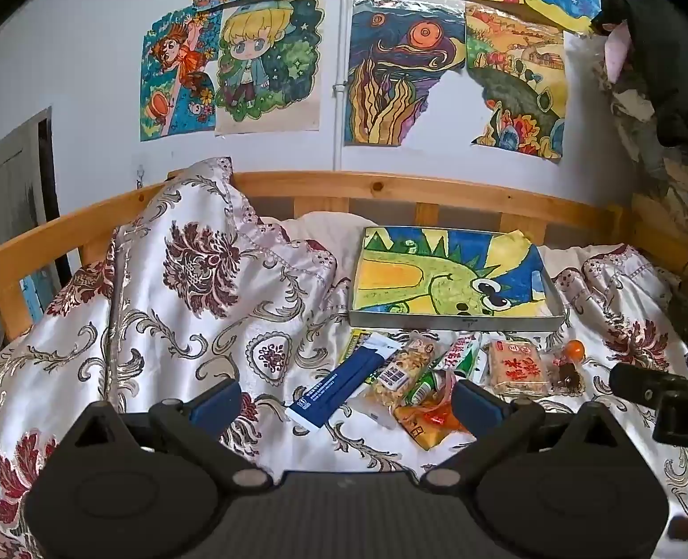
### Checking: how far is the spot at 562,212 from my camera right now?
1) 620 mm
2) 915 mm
1) 620 mm

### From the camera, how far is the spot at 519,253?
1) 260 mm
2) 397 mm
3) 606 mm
3) 606 mm

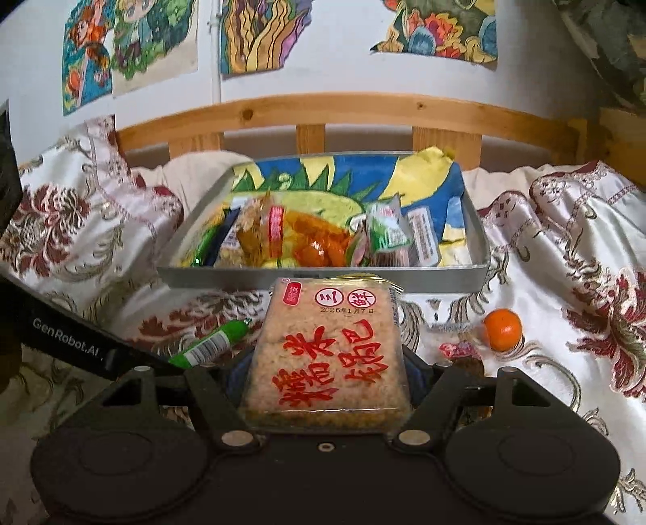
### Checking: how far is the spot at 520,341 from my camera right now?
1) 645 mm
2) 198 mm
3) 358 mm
2) 198 mm

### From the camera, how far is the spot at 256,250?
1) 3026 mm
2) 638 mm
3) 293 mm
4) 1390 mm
3) 293 mm

